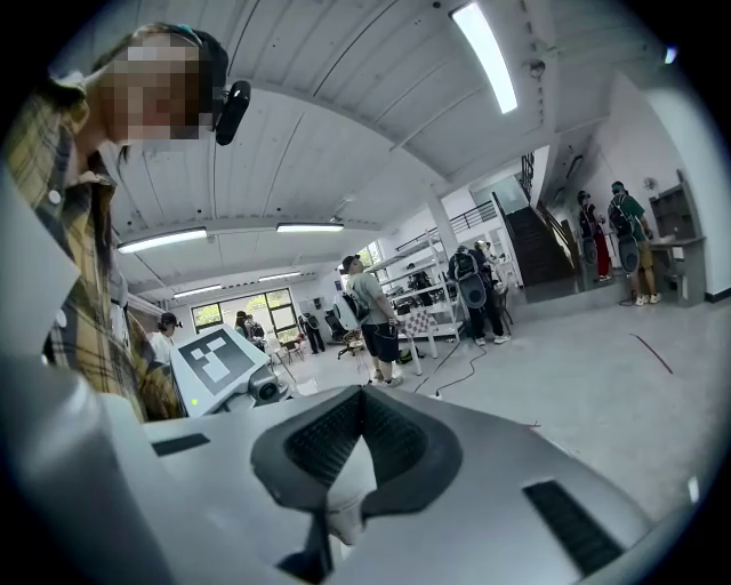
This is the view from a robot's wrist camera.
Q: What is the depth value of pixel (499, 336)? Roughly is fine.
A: Approx. 205cm
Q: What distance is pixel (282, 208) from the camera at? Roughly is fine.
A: Approx. 234cm
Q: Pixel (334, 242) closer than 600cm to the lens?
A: Yes
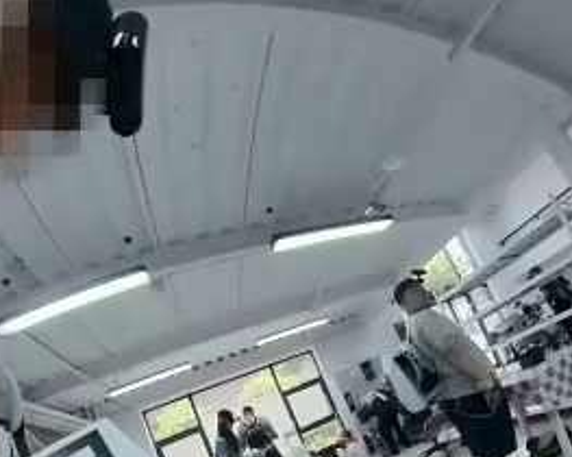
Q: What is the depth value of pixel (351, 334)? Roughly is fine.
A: Approx. 468cm
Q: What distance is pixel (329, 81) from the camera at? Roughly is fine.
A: Approx. 214cm
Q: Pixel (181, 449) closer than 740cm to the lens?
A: Yes
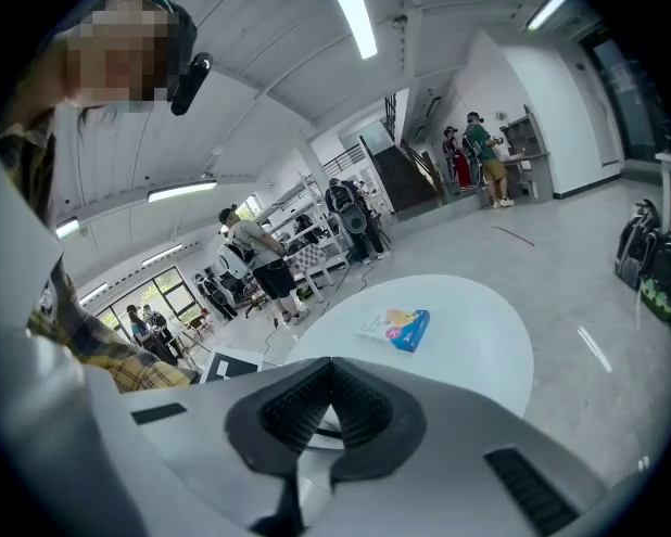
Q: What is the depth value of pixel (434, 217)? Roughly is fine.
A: Approx. 278cm
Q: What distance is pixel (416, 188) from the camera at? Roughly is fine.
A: Approx. 466cm
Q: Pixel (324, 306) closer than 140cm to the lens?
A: No
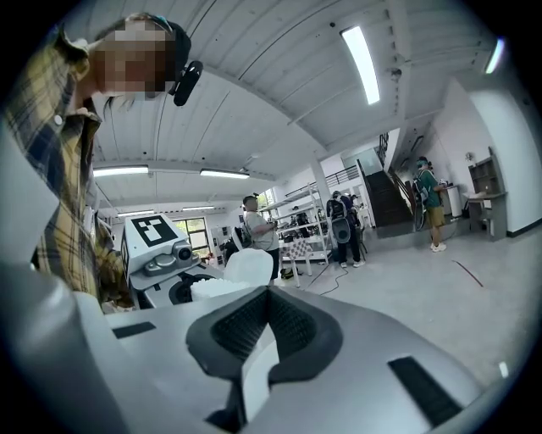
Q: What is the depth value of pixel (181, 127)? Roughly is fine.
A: Approx. 143cm
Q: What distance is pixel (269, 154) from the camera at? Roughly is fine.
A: Approx. 287cm
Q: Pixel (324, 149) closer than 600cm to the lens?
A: Yes
